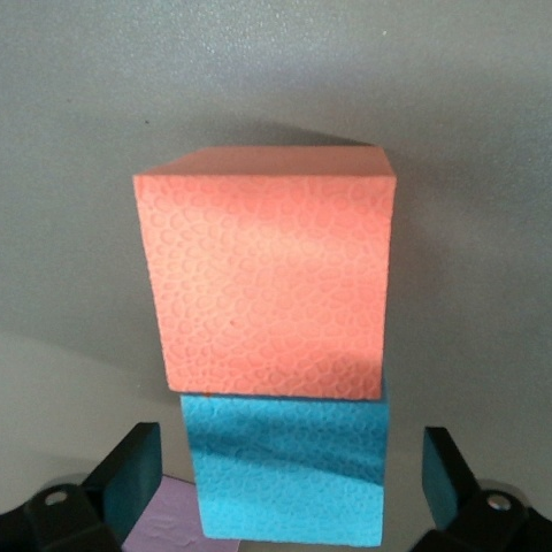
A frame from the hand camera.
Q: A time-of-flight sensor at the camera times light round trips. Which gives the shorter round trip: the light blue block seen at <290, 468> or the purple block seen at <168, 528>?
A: The light blue block
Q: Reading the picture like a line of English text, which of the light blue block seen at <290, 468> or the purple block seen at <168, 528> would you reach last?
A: The light blue block
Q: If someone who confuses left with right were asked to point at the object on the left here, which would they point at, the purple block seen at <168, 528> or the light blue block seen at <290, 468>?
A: The light blue block
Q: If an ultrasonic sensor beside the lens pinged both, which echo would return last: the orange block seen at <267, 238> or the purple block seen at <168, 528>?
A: The purple block
